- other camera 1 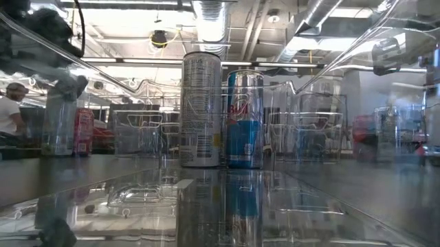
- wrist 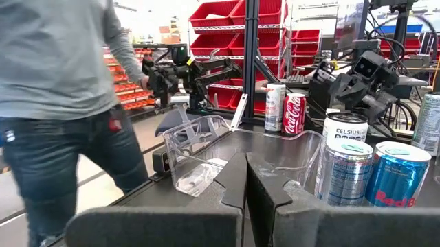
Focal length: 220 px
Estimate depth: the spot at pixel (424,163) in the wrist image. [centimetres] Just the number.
23.7
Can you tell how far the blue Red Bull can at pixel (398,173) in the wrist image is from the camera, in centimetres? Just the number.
24.7
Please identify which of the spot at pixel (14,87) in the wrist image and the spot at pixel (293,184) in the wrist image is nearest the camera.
spot at pixel (293,184) in the wrist image
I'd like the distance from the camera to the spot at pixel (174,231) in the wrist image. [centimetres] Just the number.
3.6
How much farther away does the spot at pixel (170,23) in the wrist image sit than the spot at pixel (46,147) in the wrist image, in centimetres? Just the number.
294.3
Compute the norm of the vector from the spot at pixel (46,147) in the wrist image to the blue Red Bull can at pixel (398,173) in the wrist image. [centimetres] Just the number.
73.9
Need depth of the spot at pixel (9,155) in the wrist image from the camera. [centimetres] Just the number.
55.7
